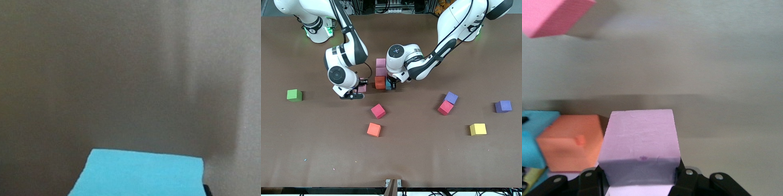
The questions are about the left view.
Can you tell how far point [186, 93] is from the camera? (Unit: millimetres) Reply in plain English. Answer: It's 160 mm away.
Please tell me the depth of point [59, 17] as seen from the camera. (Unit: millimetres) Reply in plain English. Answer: Depth: 158 mm.
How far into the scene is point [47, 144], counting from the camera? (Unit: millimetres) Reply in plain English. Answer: I'd say 176 mm.
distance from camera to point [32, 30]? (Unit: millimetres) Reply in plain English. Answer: That's 162 mm.
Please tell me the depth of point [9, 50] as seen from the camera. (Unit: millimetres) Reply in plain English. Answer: I'd estimate 166 mm.
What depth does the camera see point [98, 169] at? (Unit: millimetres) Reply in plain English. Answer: Its depth is about 149 mm.
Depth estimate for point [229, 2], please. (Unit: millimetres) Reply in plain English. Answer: It's about 146 mm away.
